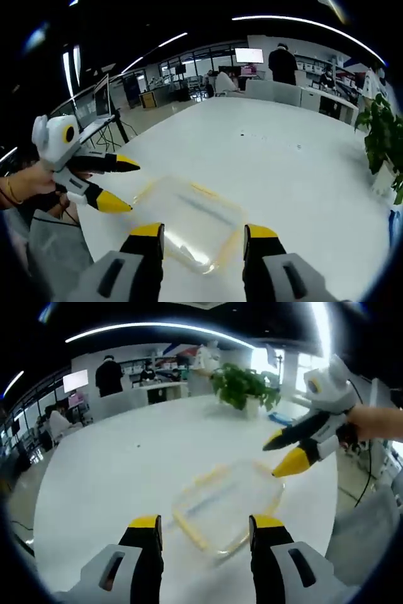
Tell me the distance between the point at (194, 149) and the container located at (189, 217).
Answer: 9.0 inches
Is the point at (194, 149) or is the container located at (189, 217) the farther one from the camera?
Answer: The point at (194, 149)
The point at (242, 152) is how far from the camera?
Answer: 14.7 inches
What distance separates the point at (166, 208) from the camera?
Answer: 10.6 inches
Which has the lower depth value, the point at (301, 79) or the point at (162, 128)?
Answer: The point at (162, 128)
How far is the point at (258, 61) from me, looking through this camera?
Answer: 78.8 inches
